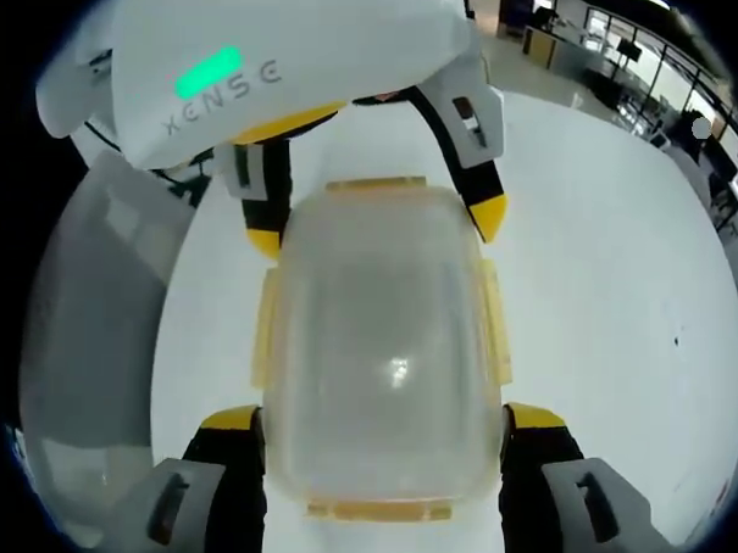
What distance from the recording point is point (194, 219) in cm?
27.0

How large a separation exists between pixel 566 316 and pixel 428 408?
0.172 meters

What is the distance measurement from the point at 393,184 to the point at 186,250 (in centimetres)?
25.7

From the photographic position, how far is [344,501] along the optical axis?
2.71 inches

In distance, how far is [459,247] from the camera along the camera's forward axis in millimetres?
111

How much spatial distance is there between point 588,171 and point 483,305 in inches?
13.89

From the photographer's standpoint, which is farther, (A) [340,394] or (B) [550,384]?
(B) [550,384]

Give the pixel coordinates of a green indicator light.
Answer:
(209, 72)

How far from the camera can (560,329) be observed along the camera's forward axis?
16.7 centimetres

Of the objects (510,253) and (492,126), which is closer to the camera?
(492,126)

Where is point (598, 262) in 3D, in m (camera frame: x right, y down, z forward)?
(0.236, -0.018, 0.188)

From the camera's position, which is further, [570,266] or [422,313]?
[570,266]

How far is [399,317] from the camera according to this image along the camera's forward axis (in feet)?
0.324

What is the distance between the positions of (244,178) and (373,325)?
9.2 centimetres

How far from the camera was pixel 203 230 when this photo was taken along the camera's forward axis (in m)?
0.257

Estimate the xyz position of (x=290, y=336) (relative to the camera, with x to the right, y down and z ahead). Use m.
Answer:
(-0.032, 0.024, 0.100)

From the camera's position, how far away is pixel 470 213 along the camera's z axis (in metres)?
0.116

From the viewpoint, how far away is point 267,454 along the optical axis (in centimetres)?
8.0
